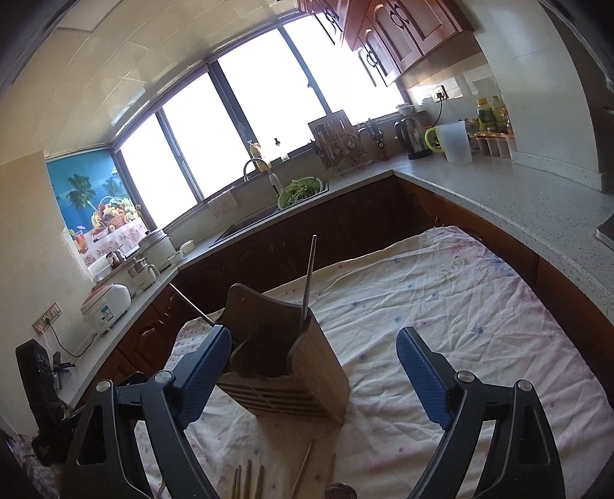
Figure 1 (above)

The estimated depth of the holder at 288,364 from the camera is 183 mm.
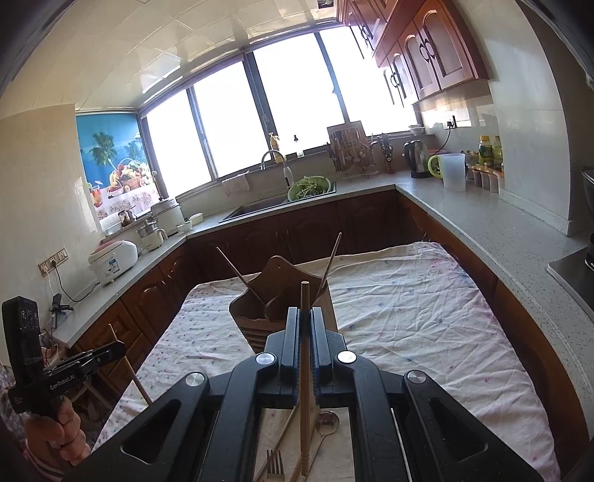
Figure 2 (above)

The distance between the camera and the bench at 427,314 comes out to 374 mm.
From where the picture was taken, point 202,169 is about 2008 mm away.
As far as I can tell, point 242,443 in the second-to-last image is 251 mm from the camera.
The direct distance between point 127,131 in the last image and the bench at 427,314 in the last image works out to 2739 mm.
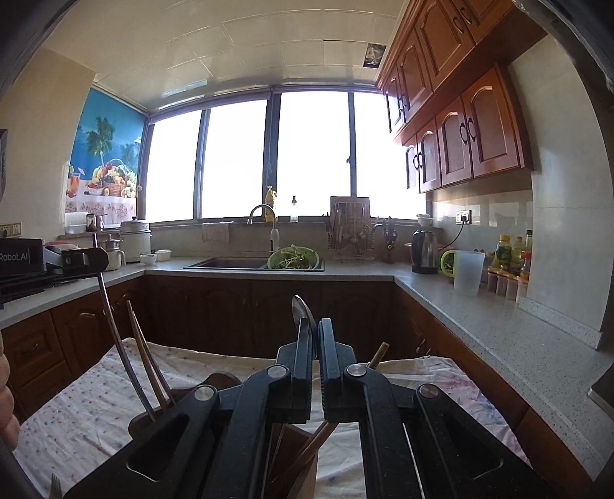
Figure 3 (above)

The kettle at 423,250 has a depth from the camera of 1134 mm.
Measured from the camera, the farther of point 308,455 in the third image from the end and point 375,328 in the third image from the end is point 375,328 in the third image from the end.
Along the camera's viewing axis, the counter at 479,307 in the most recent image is 606 mm out.
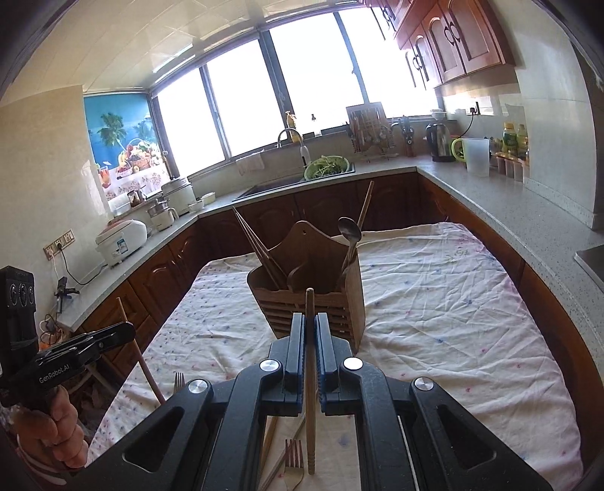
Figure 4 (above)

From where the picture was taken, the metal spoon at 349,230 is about 273 mm away.
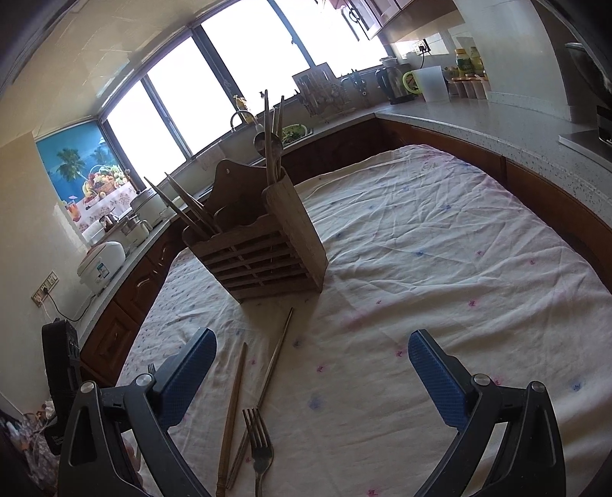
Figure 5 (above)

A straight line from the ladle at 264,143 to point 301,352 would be 222 mm long.
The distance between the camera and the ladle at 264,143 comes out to 225 mm.
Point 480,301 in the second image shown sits 341 mm from the camera.
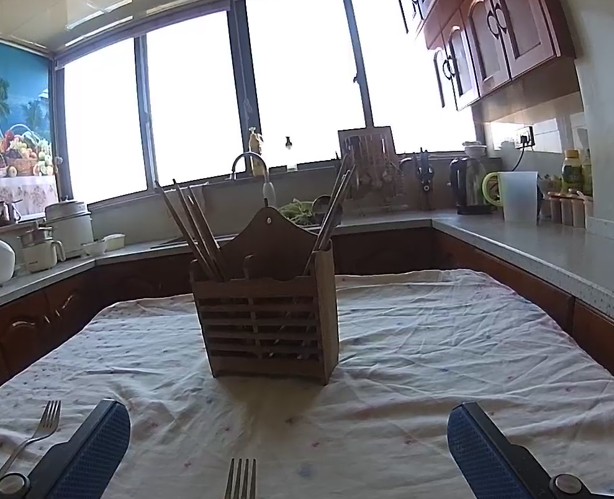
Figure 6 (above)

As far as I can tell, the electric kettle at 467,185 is 1401 mm from the camera.
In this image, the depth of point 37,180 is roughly 1939 mm.
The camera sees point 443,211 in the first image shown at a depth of 648 mm.
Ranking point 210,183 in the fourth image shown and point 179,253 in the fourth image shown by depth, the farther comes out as point 210,183 in the fourth image shown.
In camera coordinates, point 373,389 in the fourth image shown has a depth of 63 mm.
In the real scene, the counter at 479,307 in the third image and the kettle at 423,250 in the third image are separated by 570 mm, point to point.
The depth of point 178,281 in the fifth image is 544 mm.
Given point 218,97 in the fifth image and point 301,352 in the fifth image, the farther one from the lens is point 218,97 in the fifth image.
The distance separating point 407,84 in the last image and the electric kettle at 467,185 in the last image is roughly 931 mm.
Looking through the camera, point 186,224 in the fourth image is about 1351 mm away.
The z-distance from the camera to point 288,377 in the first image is 193 mm.
